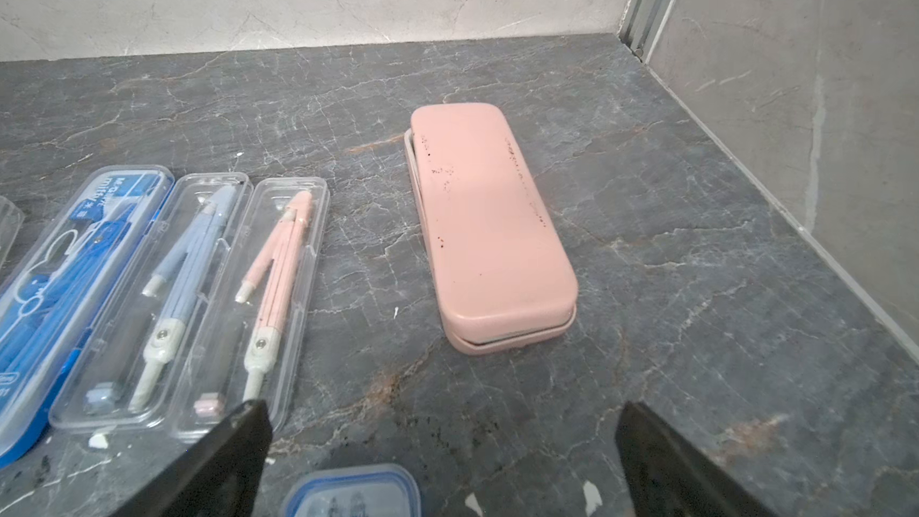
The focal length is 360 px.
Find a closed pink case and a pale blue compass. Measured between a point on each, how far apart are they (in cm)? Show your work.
Closed pink case: pixel (488, 225), depth ~ 20.0 cm
Pale blue compass: pixel (176, 291), depth ~ 19.1 cm
Offset in the image plane ~ 16.9 cm
Depth offset = 20.0 - 19.1 = 0.9 cm
Distance = sqrt(offset in the image plane**2 + depth offset**2) = sqrt(16.9**2 + 0.9**2) = 16.9 cm
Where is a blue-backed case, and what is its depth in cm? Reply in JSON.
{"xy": [52, 308], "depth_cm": 18.1}
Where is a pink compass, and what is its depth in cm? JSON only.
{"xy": [271, 291], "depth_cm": 19.3}
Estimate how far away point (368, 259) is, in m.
0.212
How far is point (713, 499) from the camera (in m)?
0.065
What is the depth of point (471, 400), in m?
0.167
